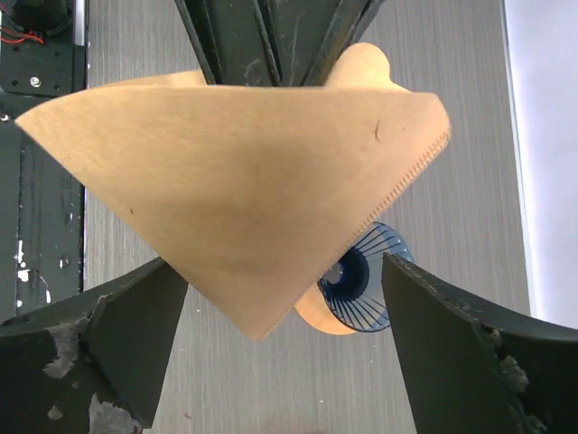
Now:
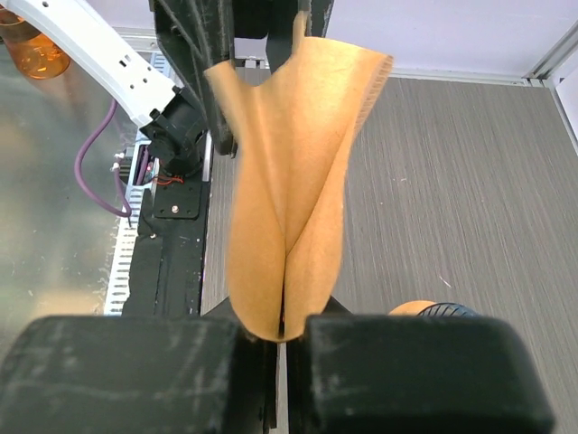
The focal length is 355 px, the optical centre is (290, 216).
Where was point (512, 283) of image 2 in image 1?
[424, 190]
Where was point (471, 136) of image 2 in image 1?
[411, 25]
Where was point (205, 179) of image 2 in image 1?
[79, 42]
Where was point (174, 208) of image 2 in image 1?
[34, 80]
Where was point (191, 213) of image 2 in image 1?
[60, 90]
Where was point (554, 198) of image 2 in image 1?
[476, 106]
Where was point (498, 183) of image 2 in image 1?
[429, 84]
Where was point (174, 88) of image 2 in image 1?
out of view
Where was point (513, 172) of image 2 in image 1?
[445, 73]
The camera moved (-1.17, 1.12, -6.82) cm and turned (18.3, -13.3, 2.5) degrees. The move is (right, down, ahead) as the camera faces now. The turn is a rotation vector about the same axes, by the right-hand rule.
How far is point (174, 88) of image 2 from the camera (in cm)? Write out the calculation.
In image 1: out of view, so can't triangulate
Depth by eye ≈ 46.1 cm
